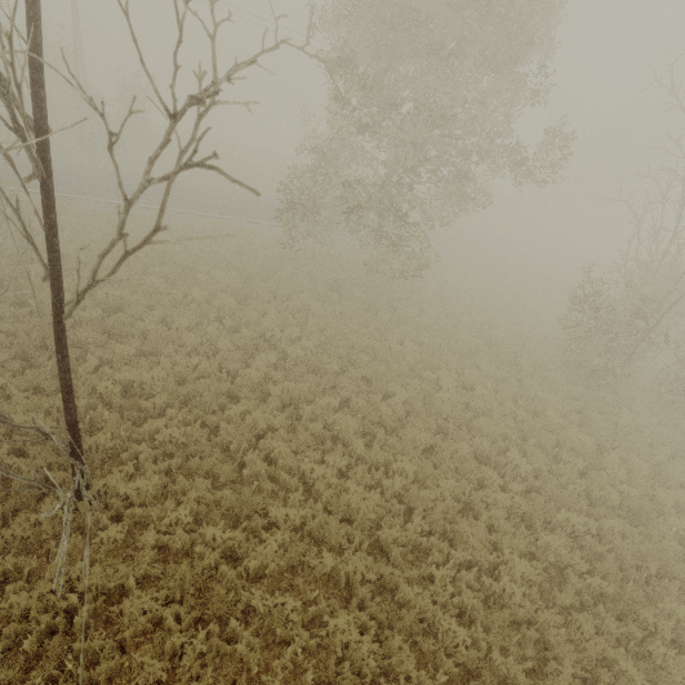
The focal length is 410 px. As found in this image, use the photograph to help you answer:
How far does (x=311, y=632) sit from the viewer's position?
6311 mm

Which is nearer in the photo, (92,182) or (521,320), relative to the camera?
(521,320)

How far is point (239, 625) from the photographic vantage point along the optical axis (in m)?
6.35

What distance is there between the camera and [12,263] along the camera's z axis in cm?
1345

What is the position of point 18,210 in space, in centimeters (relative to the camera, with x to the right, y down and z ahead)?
(-393, -160, 507)

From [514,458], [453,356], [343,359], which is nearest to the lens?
[514,458]

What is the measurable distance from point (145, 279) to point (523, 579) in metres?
13.2

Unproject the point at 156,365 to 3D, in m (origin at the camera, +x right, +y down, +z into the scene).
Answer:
(-4.69, 0.58, 10.55)

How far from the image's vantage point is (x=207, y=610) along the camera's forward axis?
611 centimetres

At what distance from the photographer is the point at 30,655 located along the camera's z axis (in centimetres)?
554

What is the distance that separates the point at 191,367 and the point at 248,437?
3.06 metres

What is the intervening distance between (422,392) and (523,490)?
3.77 metres

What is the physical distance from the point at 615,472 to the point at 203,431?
10.8 m

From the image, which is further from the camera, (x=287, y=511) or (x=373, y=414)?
(x=373, y=414)

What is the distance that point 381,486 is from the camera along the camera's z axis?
30.1 feet

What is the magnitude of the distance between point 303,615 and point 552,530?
588 cm

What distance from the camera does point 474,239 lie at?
1273 inches

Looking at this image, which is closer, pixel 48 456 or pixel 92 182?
pixel 48 456

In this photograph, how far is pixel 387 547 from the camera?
7.89 m

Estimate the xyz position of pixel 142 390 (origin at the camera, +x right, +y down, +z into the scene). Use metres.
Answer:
(-4.86, 1.16, 10.19)

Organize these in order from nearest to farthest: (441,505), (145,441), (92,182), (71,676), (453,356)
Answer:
(71,676) → (441,505) → (145,441) → (453,356) → (92,182)

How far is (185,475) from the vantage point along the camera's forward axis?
8.41 metres
